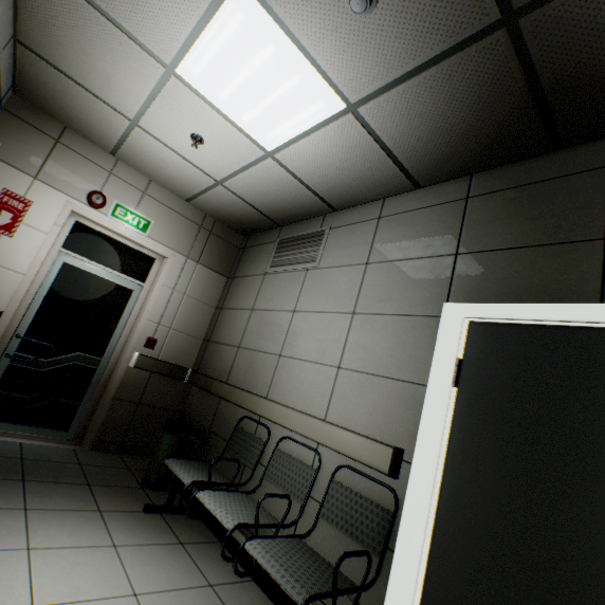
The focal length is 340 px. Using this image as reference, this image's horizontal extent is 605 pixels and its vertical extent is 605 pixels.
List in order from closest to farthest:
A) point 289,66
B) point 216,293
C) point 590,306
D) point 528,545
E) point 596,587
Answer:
point 596,587 → point 528,545 → point 590,306 → point 289,66 → point 216,293

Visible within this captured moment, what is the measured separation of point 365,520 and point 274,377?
1556mm

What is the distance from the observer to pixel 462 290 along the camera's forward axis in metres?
2.34

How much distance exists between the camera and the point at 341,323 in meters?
3.04

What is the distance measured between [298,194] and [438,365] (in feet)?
7.56

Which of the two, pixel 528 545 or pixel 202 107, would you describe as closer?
pixel 528 545

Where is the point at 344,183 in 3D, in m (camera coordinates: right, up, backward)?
(0.40, 1.14, -3.22)

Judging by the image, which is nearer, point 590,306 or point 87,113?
point 590,306

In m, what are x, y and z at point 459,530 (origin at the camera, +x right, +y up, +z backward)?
(0.81, -1.18, -1.80)

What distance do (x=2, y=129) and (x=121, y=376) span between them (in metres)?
2.90

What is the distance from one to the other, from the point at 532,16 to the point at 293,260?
278 cm

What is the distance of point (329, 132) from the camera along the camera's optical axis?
2.66 meters

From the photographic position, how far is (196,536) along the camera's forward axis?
279cm

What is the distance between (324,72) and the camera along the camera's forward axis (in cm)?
219

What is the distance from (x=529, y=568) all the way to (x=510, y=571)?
9 centimetres

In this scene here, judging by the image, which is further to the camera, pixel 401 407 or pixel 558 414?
pixel 401 407

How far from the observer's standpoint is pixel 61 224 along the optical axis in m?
3.70

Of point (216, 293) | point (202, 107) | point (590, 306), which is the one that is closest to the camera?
point (590, 306)

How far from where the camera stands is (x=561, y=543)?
153 cm

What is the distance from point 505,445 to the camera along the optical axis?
180 cm

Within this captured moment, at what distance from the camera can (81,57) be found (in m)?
2.66

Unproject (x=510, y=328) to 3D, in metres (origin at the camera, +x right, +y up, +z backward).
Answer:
(1.21, -0.15, -2.00)

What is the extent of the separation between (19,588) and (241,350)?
255cm
